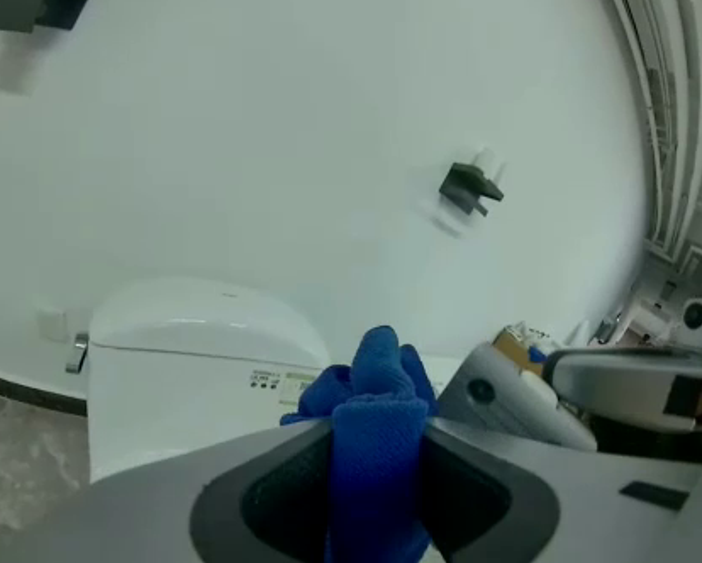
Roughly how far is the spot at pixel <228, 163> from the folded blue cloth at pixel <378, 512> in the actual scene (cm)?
55.9
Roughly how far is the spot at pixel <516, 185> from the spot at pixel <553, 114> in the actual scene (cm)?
32.8
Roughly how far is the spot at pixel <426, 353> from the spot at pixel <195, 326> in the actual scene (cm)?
87.9
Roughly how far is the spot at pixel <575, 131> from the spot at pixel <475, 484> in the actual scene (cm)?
132.0
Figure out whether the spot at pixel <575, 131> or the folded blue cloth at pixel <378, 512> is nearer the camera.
folded blue cloth at pixel <378, 512>
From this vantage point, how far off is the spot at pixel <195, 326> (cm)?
31.1
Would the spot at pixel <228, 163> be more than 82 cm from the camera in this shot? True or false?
false
